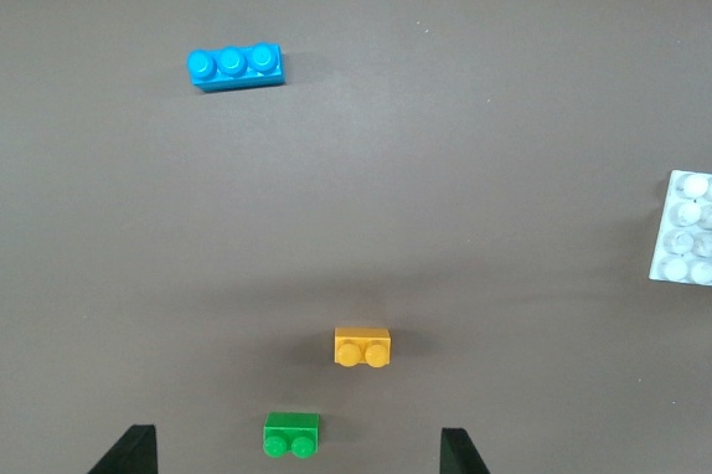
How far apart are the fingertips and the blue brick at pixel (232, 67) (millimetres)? 424
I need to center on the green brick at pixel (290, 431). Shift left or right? left
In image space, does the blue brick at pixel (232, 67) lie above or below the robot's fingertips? above
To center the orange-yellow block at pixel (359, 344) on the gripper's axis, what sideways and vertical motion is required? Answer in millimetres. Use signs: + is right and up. (+41, -70)
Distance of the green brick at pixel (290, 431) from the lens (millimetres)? 561
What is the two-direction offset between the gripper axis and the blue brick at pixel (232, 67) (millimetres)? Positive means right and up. (-91, +226)
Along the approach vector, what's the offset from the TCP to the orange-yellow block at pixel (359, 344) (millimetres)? 373
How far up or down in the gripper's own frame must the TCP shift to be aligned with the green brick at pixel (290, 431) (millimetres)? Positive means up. -177
